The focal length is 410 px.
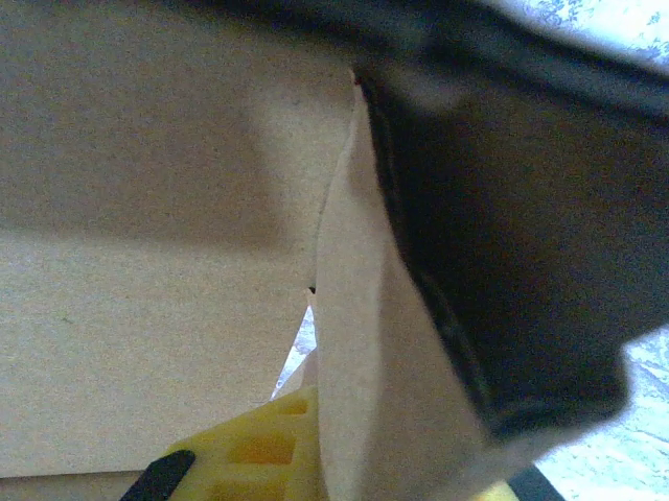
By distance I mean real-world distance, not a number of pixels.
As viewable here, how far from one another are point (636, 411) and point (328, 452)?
30.6 centimetres

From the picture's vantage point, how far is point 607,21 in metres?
0.390

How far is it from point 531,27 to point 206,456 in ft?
1.516

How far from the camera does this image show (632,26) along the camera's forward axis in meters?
0.391

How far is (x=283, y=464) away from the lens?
6.1cm

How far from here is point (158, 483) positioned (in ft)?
0.183

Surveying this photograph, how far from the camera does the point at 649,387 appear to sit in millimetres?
299

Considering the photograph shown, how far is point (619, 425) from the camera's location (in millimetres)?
260

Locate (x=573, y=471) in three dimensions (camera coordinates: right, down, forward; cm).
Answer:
(13.0, 12.1, 22.1)

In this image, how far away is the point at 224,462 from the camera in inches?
2.41

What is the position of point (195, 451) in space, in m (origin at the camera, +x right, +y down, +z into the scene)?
(-0.022, 0.032, 0.064)

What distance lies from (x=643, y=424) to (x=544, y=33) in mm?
351

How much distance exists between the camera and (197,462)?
0.061 metres

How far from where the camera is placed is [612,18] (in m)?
0.388

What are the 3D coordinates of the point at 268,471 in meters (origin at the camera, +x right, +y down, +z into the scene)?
(-0.010, 0.032, 0.059)

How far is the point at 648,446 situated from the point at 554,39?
0.361 metres
